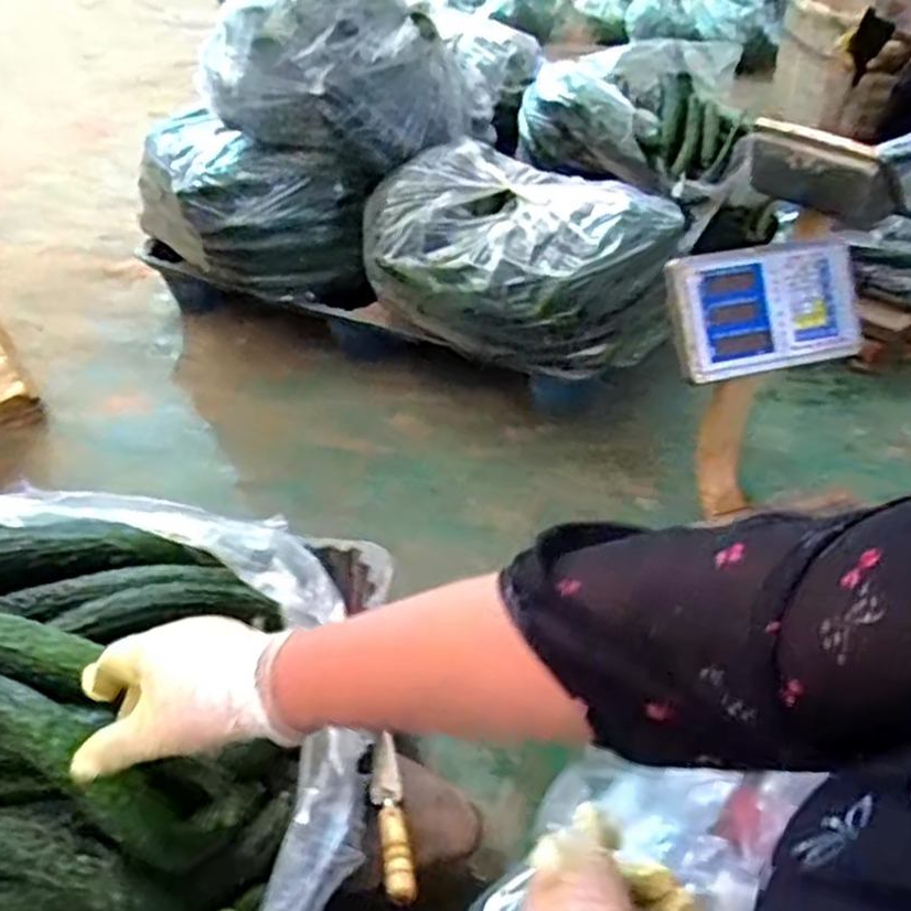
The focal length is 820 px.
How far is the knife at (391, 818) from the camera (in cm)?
77.6
